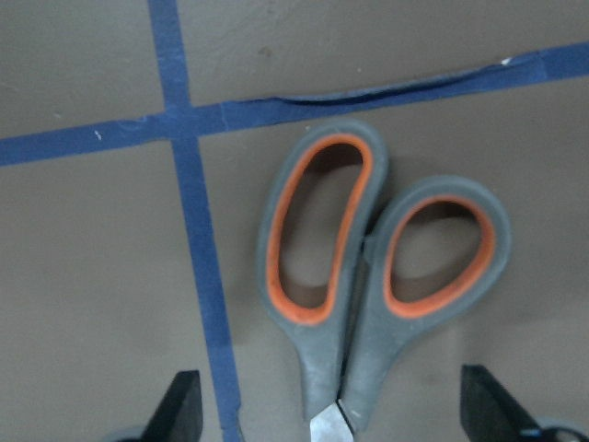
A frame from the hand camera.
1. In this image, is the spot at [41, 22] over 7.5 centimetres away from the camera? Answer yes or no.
Yes.
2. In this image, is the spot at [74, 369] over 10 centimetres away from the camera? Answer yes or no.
Yes.
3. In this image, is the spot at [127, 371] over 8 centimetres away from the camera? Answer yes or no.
Yes.
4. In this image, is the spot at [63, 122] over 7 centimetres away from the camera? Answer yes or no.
Yes.
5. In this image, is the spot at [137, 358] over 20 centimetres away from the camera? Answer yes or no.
No.
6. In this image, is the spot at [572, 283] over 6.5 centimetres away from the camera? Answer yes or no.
Yes.
